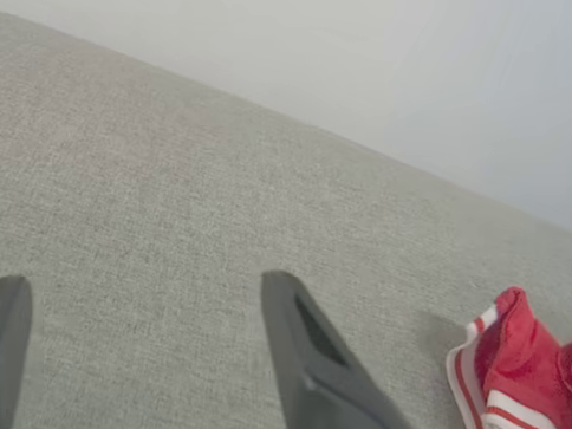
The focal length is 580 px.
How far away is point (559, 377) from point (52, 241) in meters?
0.222

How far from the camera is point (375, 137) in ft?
2.331

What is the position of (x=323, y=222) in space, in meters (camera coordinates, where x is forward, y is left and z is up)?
(0.332, -0.019, -0.004)

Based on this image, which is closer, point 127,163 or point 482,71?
point 127,163

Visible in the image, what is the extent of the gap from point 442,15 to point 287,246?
426 millimetres

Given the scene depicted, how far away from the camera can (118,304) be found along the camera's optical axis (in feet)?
0.762

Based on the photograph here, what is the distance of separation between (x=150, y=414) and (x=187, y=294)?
0.194ft

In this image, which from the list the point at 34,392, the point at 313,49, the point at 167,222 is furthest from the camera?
the point at 313,49

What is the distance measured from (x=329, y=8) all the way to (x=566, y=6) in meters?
0.234

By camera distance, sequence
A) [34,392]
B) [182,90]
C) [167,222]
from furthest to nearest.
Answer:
[182,90], [167,222], [34,392]

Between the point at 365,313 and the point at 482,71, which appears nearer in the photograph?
the point at 365,313

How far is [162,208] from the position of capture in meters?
0.287

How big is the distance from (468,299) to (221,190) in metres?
0.140

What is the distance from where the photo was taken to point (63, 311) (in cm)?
21.7

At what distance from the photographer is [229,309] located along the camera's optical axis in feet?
0.843

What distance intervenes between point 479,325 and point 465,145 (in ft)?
1.615

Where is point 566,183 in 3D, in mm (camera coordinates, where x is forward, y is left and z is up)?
(776, -330, 38)

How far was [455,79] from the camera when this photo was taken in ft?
2.226

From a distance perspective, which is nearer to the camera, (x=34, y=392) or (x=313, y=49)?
(x=34, y=392)

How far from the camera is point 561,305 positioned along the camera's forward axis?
0.359 m

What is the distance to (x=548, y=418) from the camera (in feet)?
0.858

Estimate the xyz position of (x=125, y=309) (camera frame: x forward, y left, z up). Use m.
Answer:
(0.232, 0.065, -0.039)

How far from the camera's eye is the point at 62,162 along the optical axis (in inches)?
11.10
